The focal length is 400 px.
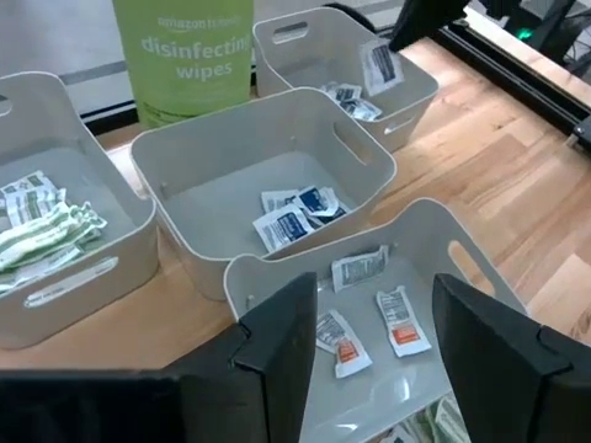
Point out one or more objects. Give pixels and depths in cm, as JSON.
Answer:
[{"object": "packet", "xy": [378, 64], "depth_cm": 41.8}]

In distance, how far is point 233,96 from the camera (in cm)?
36.0

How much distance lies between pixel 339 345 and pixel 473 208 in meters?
0.24

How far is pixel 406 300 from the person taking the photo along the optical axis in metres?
0.35

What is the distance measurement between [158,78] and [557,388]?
0.34 m

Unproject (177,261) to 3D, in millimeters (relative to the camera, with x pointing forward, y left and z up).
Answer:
(358, 101, -35)

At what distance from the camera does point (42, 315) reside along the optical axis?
282 millimetres

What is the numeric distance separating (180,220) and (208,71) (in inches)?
5.32

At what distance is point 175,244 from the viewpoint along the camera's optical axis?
324mm

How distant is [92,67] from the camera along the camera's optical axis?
5.936 ft

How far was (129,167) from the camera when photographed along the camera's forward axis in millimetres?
414

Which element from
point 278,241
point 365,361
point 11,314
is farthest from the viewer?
point 278,241

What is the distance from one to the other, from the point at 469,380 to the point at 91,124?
44.6 cm

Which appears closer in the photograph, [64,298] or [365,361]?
[64,298]

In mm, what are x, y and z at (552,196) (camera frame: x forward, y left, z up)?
(471, -324, 32)

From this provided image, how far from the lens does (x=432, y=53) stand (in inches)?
25.27

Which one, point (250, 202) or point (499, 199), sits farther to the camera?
point (499, 199)

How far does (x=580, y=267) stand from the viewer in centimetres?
40.8
